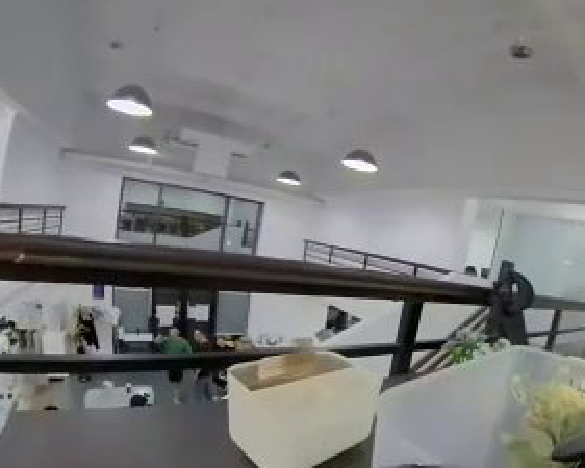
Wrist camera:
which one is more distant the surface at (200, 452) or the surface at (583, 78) surface at (583, 78)
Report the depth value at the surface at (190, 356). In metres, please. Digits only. 0.67
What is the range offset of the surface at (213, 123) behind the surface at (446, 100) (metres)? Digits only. 2.48
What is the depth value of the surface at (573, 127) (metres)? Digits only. 2.69
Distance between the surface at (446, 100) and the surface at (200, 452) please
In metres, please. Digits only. 4.78
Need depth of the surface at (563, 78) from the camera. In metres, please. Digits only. 2.61
